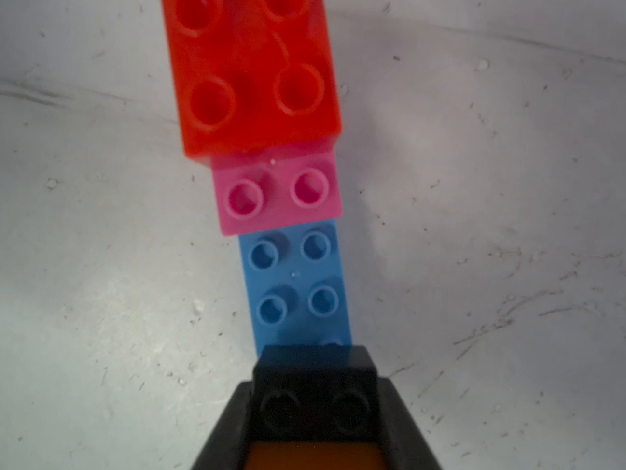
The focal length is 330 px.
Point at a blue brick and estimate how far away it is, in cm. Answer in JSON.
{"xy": [295, 277], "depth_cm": 10.0}
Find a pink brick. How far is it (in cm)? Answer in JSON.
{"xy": [280, 196], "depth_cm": 9.0}
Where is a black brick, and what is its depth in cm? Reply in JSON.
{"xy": [315, 372], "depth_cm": 8.0}
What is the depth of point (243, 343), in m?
0.13
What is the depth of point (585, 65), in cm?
13.2
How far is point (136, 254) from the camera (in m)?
0.13
